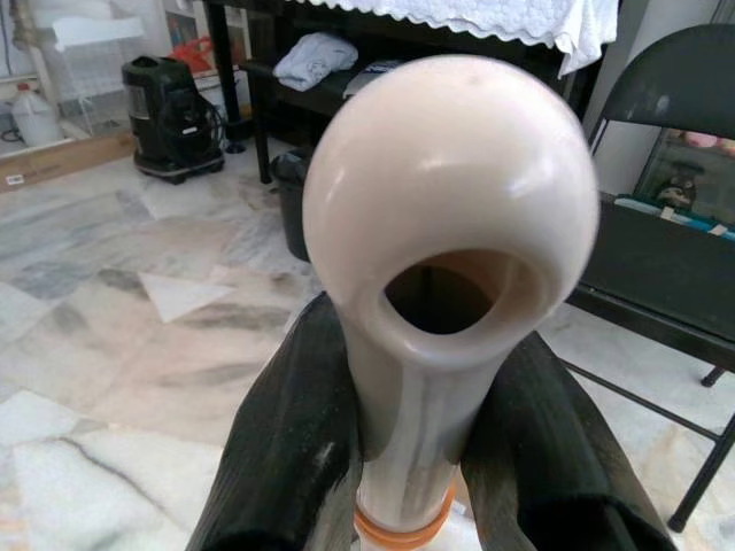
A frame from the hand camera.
**Question:** How far does the camera sit from the spot at (681, 60) (centimetres)?
**Answer:** 82.1 centimetres

**Question:** Which is farther away in this picture, the spot at (449, 114) or the spot at (695, 522)?
**Answer:** the spot at (695, 522)

**Question:** Please compute the straight-line distance between the spot at (86, 310) and the spot at (265, 304). Measure in centimetres.
**Answer:** 44.8 centimetres

**Question:** Could you check if the spot at (113, 370) is closer to the camera than 50 centimetres?
**Answer:** no

**Question:** What's the as-the-crow-flies distance from the spot at (449, 114) to the spot at (113, 370) (centimetres)?
**Answer:** 116.3 centimetres

**Question:** For the spot at (265, 304) and the spot at (670, 235), whose distance to the camera is larger?
**Answer:** the spot at (265, 304)

